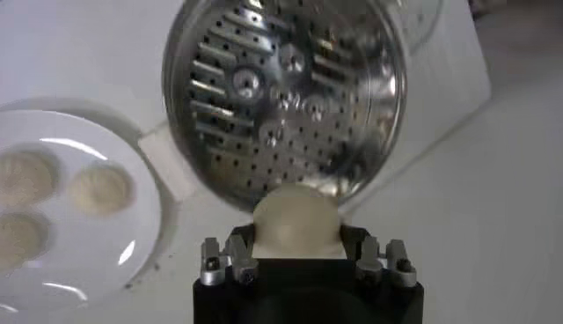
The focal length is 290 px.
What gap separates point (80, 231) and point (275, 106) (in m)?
0.39

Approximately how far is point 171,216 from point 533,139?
73.7 centimetres

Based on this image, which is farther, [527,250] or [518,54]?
[518,54]

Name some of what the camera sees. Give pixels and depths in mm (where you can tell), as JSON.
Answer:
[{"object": "baozi", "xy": [296, 220]}, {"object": "empty perforated basket", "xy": [286, 92], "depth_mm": 388}]

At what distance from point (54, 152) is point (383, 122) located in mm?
492

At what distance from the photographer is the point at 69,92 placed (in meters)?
0.44

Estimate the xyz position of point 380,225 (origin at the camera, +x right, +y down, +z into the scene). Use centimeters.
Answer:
(19.2, 12.6, 57.8)

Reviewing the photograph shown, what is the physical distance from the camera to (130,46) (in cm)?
45.3

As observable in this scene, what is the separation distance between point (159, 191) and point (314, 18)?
37.5 cm

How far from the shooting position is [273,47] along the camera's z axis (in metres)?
0.37

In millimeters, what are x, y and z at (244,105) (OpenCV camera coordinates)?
(-52, -76, 377)

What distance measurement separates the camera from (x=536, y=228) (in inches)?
16.43

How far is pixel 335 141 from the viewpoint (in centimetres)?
41.9

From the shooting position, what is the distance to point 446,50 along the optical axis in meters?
0.65

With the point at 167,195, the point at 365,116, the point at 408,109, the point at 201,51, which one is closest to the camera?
the point at 201,51

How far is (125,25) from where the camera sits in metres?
0.45

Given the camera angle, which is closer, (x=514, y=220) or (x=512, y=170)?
(x=514, y=220)

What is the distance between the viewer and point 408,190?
2.087 ft
